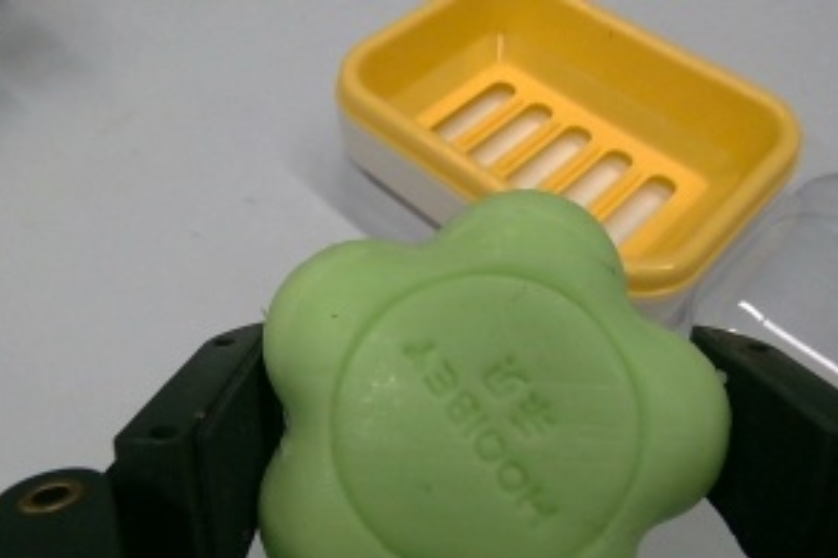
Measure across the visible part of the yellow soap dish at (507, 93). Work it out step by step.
Real size ~ 13.0 cm
Edges: (369, 40), (742, 227)
Size in pixels = sqrt((742 - 369)**2 + (227 - 40)**2) = 417 px
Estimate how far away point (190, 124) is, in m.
0.236
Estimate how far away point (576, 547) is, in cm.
6.9
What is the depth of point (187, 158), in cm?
22.7
